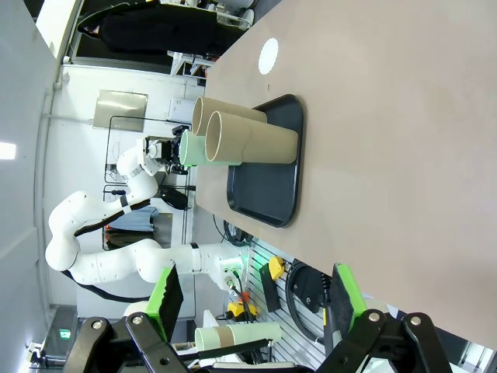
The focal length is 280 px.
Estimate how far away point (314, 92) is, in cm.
47.7
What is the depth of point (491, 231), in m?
0.200
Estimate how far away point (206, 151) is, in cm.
49.6
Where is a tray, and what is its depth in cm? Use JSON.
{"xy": [262, 189], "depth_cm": 63.4}
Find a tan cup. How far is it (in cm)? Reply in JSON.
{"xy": [235, 139], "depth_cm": 44.4}
